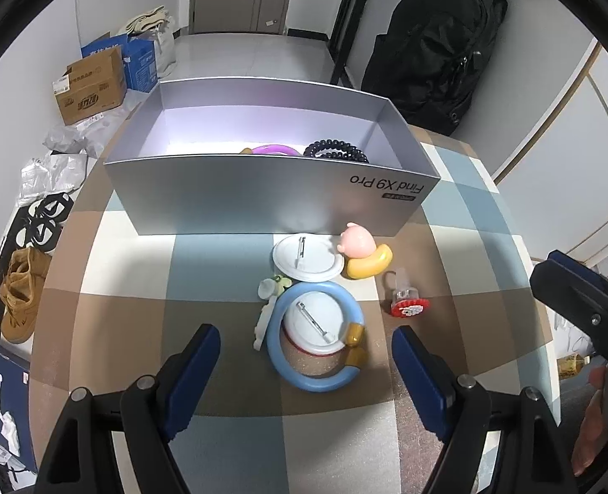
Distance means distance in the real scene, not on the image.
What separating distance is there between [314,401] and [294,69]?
160.8cm

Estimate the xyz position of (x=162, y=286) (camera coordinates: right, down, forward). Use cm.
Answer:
(-8.2, 2.2, 13.3)

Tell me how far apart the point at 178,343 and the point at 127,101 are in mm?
1061

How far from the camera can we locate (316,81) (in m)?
1.208

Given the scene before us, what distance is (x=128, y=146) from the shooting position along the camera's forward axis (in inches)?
4.53

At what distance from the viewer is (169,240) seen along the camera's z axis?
5.84 inches

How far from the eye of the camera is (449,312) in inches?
6.24

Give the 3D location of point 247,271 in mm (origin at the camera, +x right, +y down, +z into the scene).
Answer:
(-33, 14, 149)

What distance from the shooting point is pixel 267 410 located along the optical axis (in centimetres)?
11.0

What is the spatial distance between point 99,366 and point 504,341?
283mm

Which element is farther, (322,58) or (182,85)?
(322,58)

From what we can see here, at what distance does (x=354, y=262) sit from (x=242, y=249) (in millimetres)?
68

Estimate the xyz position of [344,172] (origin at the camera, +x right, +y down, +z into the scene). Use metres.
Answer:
(0.020, -0.037, 0.124)

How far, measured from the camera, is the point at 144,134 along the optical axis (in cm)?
13.5

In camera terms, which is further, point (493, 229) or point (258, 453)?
point (493, 229)

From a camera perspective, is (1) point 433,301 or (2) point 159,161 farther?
(1) point 433,301

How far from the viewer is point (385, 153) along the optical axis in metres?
0.191

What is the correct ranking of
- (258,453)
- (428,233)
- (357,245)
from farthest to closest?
(428,233) → (357,245) → (258,453)

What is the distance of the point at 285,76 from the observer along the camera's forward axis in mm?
1184

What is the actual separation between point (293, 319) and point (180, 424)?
3.33 inches

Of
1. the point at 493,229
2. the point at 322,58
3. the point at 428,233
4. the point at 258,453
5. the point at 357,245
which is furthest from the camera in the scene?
the point at 322,58

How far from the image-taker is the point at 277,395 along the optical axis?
0.379 ft

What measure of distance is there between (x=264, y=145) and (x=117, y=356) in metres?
0.190
